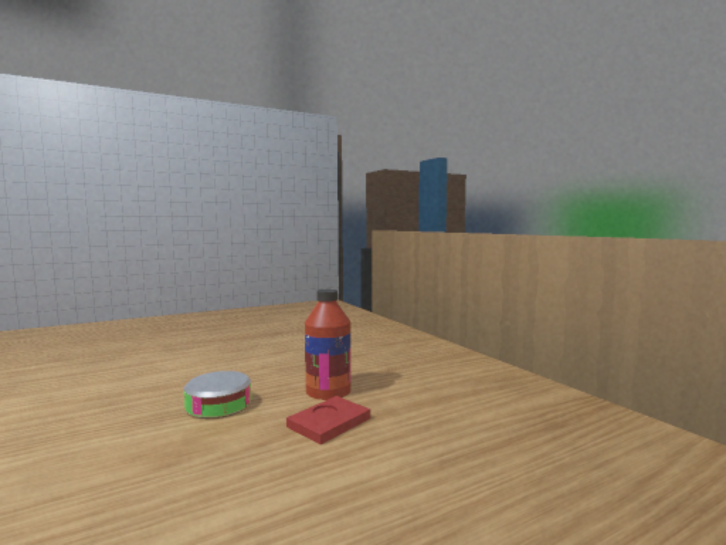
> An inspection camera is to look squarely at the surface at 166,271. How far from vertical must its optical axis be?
approximately 90 degrees
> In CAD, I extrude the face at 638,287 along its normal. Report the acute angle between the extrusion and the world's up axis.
approximately 90 degrees
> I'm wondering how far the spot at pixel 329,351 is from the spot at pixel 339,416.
approximately 9.7 cm
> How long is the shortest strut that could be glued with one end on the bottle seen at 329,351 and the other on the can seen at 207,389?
approximately 7.7 cm
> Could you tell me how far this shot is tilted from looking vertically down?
approximately 83 degrees
